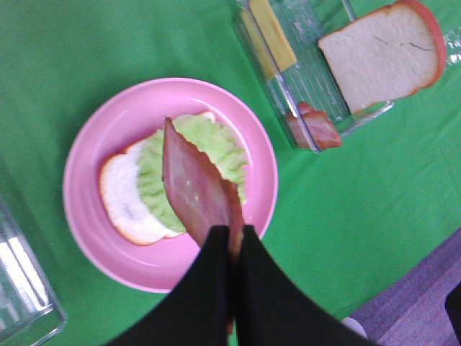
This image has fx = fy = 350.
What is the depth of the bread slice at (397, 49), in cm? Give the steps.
True span: about 12.6 cm
Edge pixels: (336, 80), (440, 29)
Span in the image = sqrt((440 - 336)^2 + (80 - 29)^2) = 116 px
Depth = focal length * true span / span in the image = 350 * 12.6 / 116 = 38.0 cm
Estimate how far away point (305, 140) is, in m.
0.394
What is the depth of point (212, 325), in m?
0.065
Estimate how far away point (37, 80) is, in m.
0.331
